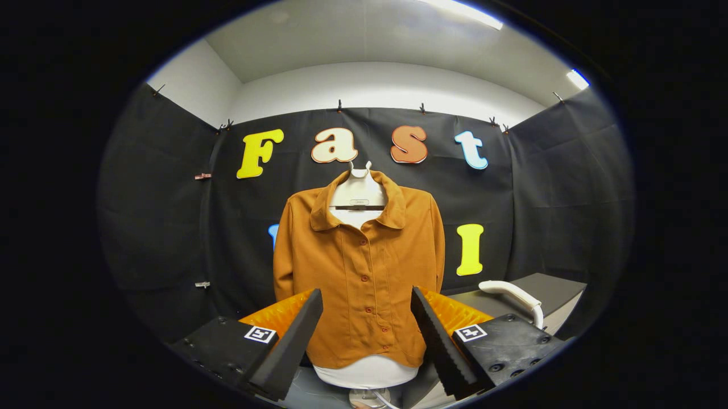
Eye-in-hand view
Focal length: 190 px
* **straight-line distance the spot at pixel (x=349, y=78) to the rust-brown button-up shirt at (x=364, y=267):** 54 inches
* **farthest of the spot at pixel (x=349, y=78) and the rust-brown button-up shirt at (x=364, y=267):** the spot at pixel (x=349, y=78)
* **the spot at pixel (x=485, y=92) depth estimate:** 42 inches
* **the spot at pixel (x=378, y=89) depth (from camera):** 39 inches
